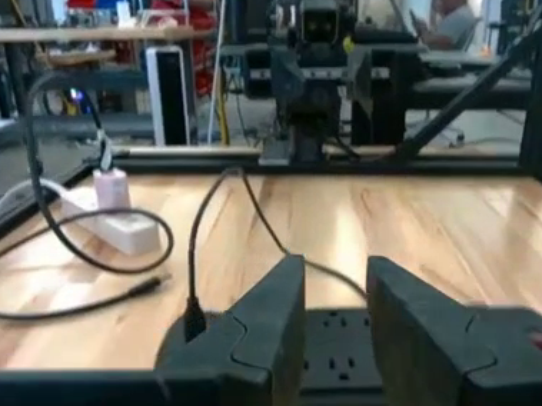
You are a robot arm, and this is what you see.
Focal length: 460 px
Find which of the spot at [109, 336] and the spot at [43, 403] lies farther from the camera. the spot at [109, 336]
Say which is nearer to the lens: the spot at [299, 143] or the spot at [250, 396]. the spot at [250, 396]
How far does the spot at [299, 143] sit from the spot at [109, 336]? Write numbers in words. forty-two centimetres
